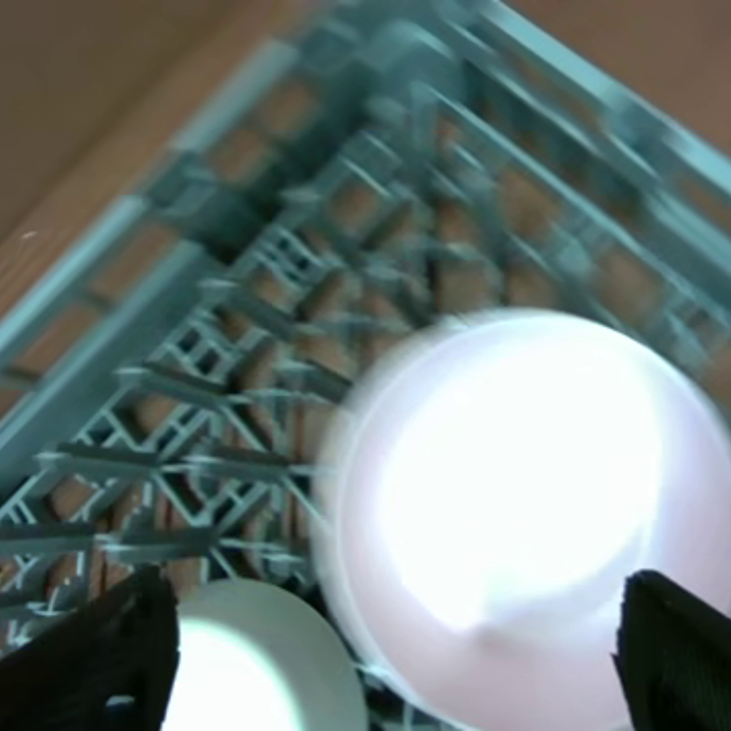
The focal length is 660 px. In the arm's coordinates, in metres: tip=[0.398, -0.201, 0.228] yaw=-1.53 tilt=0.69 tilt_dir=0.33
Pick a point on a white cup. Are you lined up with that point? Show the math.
White cup: pixel (269, 679)
Where the gripper would land if lowered vertically: (502, 545)
Gap right in the image ~ -0.081 m
Gap up in the image ~ -0.046 m
Image right, in the arm's axes = (cos(yaw), sin(yaw)) = (cos(-1.53), sin(-1.53)) = (0.041, -0.999)
Image up, in the arm's axes = (-sin(yaw), cos(yaw)) = (0.999, 0.041)
Move = gap right * image right + gap up * image up = -0.081 * (0.041, -0.999) + (-0.046) * (0.999, 0.041) = (-0.049, 0.079) m
Goal = tip + move = (0.398, -0.201) + (-0.049, 0.079) = (0.349, -0.122) m
Distance to move = sqrt((-0.049)**2 + 0.079**2) = 0.093 m
Lined up (within 0.02 m)? 0.093 >= 0.02, so no
